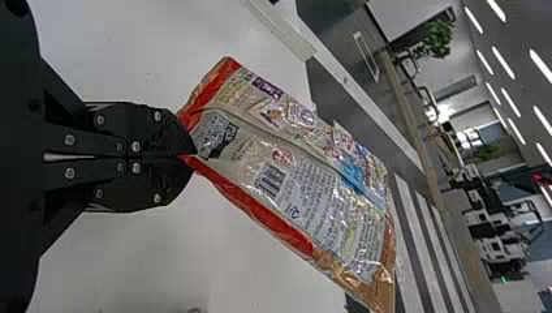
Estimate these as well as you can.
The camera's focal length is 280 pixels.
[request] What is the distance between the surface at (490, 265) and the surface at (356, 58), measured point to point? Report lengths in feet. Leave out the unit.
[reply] 22.9
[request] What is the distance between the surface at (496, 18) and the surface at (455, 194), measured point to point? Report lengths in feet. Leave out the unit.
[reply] 15.1
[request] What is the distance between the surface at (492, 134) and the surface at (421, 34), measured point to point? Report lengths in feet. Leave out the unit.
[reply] 21.6
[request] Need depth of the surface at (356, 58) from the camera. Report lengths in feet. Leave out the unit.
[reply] 16.9
